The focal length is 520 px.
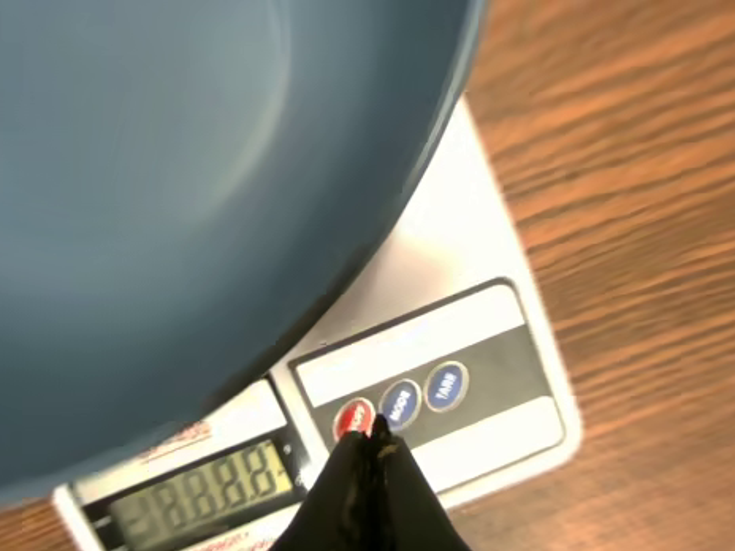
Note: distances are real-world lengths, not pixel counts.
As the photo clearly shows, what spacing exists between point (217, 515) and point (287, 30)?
0.138 metres

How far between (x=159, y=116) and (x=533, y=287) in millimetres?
112

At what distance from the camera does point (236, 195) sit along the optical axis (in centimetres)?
13.3

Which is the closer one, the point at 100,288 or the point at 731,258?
the point at 100,288

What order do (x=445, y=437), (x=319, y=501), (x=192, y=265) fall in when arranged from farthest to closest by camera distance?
(x=445, y=437)
(x=192, y=265)
(x=319, y=501)

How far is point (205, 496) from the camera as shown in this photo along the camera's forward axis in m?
0.152

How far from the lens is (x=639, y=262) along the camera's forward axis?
6.50 inches

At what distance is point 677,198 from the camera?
0.538 ft

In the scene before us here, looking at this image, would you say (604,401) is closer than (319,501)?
No

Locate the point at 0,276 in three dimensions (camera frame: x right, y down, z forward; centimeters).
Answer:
(-9.1, 0.0, 12.9)

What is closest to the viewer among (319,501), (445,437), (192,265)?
(319,501)

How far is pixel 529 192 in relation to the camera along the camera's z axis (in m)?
0.165

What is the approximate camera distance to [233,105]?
135 millimetres

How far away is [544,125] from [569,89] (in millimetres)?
14

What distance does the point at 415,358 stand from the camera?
0.485 feet

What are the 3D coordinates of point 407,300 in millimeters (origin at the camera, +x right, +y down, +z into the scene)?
(12, 7, 146)

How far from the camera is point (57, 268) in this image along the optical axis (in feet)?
0.434

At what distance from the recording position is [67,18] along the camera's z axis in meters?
0.137

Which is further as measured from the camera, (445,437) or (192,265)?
(445,437)

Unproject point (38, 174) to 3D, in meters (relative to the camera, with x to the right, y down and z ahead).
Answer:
(-0.086, -0.026, 0.135)

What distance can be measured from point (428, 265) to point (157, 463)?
0.318 feet

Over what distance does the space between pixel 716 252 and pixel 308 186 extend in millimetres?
136

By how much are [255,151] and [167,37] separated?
3.8 centimetres
